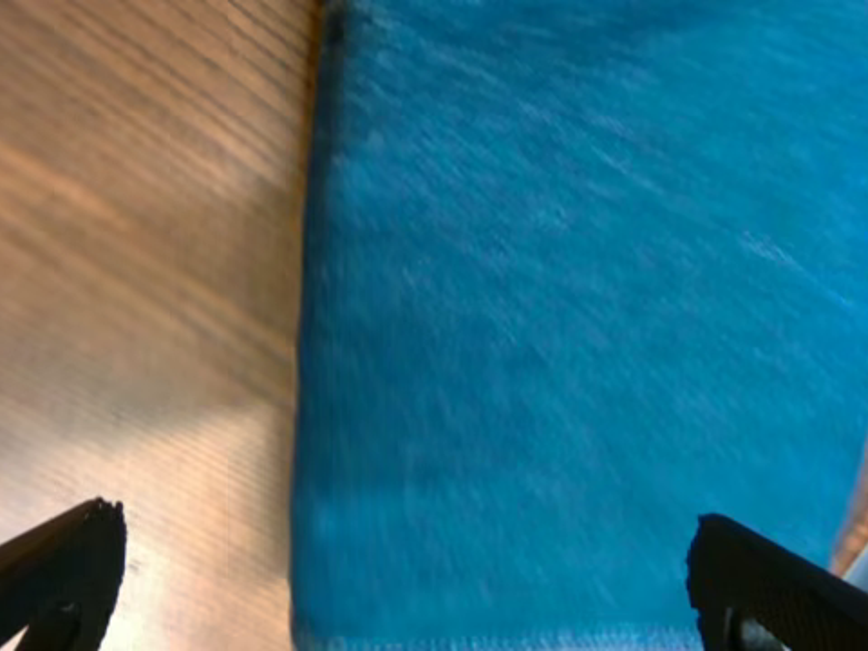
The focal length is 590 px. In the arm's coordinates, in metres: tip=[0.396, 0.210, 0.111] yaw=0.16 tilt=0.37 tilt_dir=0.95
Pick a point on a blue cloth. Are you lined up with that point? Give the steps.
Blue cloth: at (621, 178)
Where the gripper would land: (332, 401)
Error right in the image ≈ 0.080 m
Error up in the image ≈ 0.061 m
Image right, in the arm's axes = (cos(yaw), sin(yaw)) = (cos(0.16), sin(0.16)) = (0.987, 0.159)
Image up, in the arm's axes = (-sin(yaw), cos(yaw)) = (-0.159, 0.987)
Move = error right · image right + error up · image up = 0.080 · (0.987, 0.159) + 0.061 · (-0.159, 0.987) = (0.069, 0.073) m
Target = tip + move = (0.396, 0.210) + (0.069, 0.073) = (0.465, 0.283) m
Length of the move = √(0.069² + 0.073²) = 0.100 m
Lined up (within 0.02 m)? 0.100 ≥ 0.02, so no
